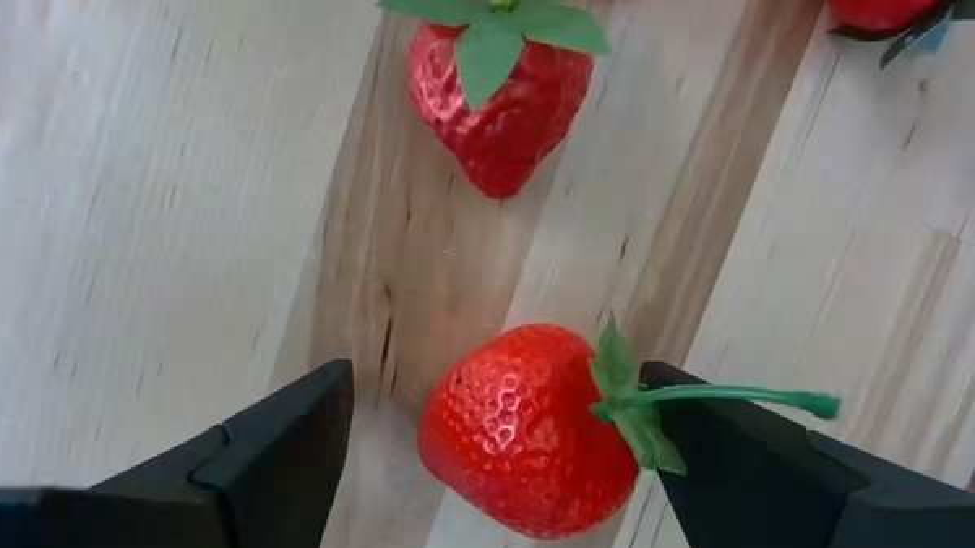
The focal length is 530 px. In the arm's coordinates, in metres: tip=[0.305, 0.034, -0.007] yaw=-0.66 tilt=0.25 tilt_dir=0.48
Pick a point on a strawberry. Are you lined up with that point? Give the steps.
Strawberry: at (524, 428)
Going straight down, the gripper lands at: (508, 389)
Offset right in the picture ≈ -0.003 m
Offset up in the picture ≈ 0.000 m
Picture right, in the arm's axes = (cos(yaw), sin(yaw)) = (cos(-0.66), sin(-0.66)) = (0.790, -0.613)
Picture up, in the arm's axes = (-sin(yaw), cos(yaw)) = (0.613, 0.790)
Move = offset right × picture right + offset up × picture up = -0.003 × (0.790, -0.613) + 0.000 × (0.613, 0.790) = (-0.002, 0.002) m
Target = tip + move = (0.305, 0.034) + (-0.002, 0.002) = (0.303, 0.036) m
Length of the move = √((-0.002)² + 0.002²) = 0.003 m
Lined up (within 0.02 m)? 0.003 < 0.02, so yes
